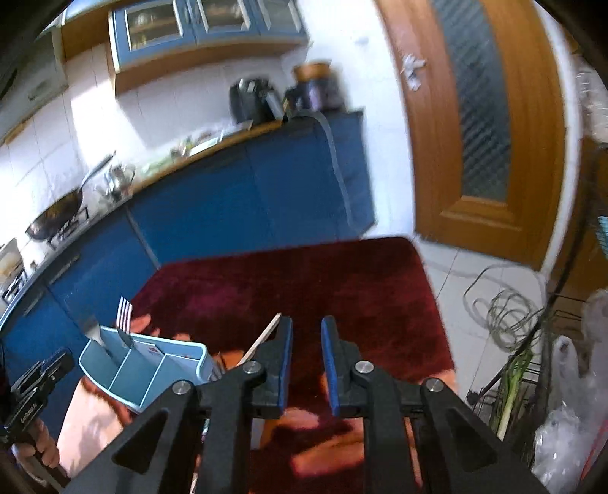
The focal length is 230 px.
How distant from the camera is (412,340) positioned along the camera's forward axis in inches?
8.43

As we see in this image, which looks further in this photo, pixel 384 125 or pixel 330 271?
pixel 384 125

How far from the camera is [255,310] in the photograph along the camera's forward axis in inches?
12.24

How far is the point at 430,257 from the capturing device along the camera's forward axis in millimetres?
1151

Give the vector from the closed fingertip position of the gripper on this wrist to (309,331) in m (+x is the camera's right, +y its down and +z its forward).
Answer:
(0.004, 0.041, 0.134)

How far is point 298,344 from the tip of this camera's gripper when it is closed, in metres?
0.133

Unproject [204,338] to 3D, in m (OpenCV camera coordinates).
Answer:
(-0.139, 0.102, 0.290)

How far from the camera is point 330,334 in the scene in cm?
10.0

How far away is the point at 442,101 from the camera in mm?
711

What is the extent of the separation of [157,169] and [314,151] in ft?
2.407

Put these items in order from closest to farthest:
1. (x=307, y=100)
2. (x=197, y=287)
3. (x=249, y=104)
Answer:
(x=197, y=287)
(x=249, y=104)
(x=307, y=100)

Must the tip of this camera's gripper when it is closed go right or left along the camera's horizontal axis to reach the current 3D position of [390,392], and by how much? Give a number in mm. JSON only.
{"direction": "right", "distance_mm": 26}

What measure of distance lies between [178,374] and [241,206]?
725 millimetres

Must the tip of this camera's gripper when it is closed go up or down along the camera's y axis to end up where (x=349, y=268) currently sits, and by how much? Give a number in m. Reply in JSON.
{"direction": "up", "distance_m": 0.030}

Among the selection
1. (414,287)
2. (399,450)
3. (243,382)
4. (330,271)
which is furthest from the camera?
(330,271)

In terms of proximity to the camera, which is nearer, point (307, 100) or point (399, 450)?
point (399, 450)

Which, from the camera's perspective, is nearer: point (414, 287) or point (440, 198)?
point (414, 287)

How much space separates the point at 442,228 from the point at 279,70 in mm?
1460

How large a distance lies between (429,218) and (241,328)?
1.195 m

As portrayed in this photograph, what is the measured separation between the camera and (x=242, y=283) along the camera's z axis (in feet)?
1.205

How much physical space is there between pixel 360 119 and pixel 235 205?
89.9 centimetres

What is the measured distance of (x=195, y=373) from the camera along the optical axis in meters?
0.175

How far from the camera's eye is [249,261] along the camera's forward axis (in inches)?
16.38

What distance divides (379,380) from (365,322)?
0.623ft

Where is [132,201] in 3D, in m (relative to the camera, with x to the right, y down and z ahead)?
(-0.514, -0.186, 0.540)

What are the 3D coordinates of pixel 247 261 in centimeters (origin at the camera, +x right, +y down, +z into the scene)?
(-10.4, -0.5, 41.8)

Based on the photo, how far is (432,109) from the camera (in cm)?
76.8
